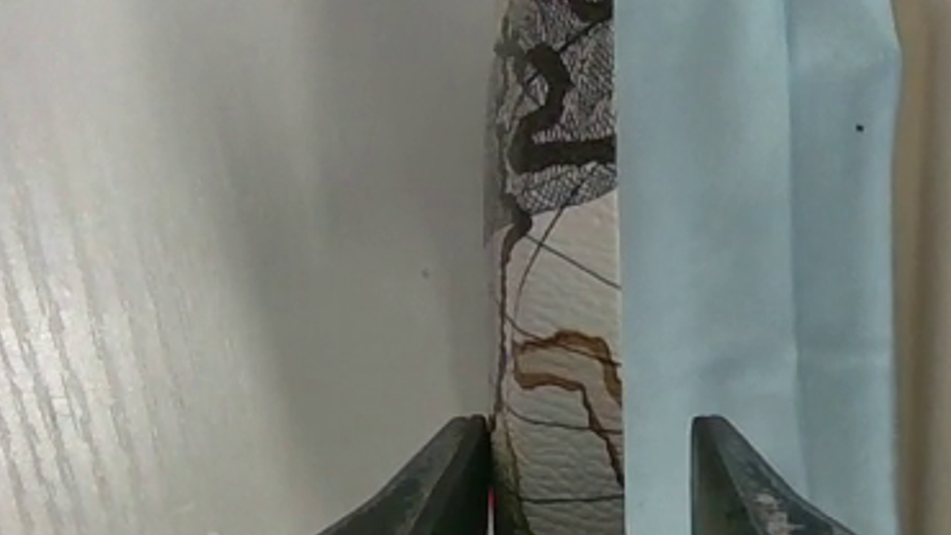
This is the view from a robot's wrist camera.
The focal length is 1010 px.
sensor-to-light-blue cloth @ (754, 73) distance (inches): 7.2
L/R of the light-blue cloth @ (754, 73) w.r.t. gripper: right
